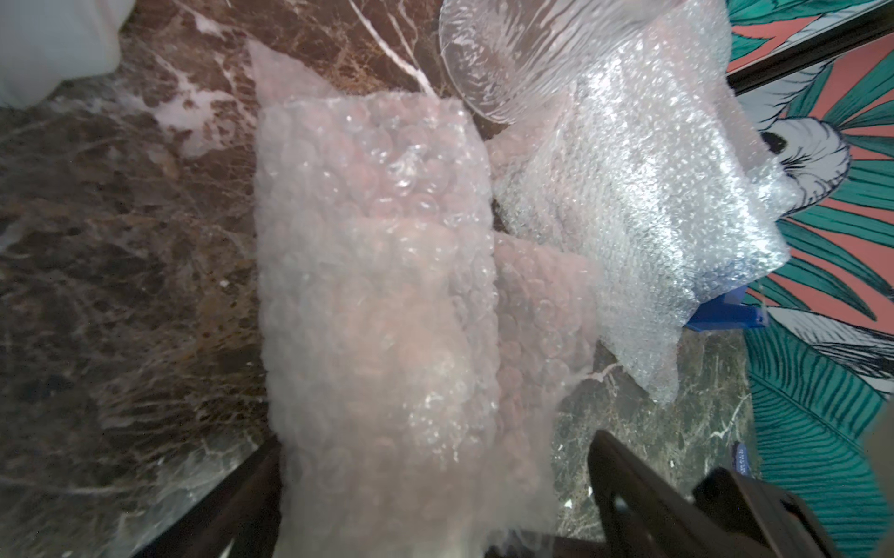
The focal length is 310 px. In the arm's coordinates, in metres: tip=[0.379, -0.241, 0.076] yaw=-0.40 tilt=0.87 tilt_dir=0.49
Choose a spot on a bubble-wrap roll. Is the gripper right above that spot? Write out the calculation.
Bubble-wrap roll: pixel (377, 289)
Going straight down, the gripper lands at: (364, 409)
Offset right in the image ≈ -0.024 m (as if seen from straight overhead; perspective puts the point's pixel right of the landing spot)
Offset up in the image ≈ 0.043 m
Image right, in the arm's axes = (cos(yaw), sin(yaw)) = (cos(-0.40), sin(-0.40)) = (0.921, -0.389)
Image up, in the arm's axes = (-sin(yaw), cos(yaw)) = (0.389, 0.921)
Move = offset right × image right + offset up × image up = -0.024 × (0.921, -0.389) + 0.043 × (0.389, 0.921) = (-0.005, 0.049) m
Target = tip + move = (0.379, -0.241) + (-0.005, 0.049) = (0.374, -0.192) m
Distance to move = √((-0.005)² + 0.049²) = 0.049 m
Lined up (within 0.02 m)? 0.049 ≥ 0.02, so no
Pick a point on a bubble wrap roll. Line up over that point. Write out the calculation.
Bubble wrap roll: pixel (640, 179)
Going straight down, the gripper lands at: (364, 409)
Offset right in the image ≈ 0.247 m
Offset up in the image ≈ 0.158 m
Image right, in the arm's axes = (cos(yaw), sin(yaw)) = (cos(-0.40), sin(-0.40)) = (0.921, -0.389)
Image up, in the arm's axes = (-sin(yaw), cos(yaw)) = (0.389, 0.921)
Move = offset right × image right + offset up × image up = 0.247 × (0.921, -0.389) + 0.158 × (0.389, 0.921) = (0.289, 0.049) m
Target = tip + move = (0.379, -0.241) + (0.289, 0.049) = (0.668, -0.192) m
Distance to move = √(0.289² + 0.049²) = 0.293 m
Lined up already (within 0.02 m)? 0.293 ≥ 0.02, so no
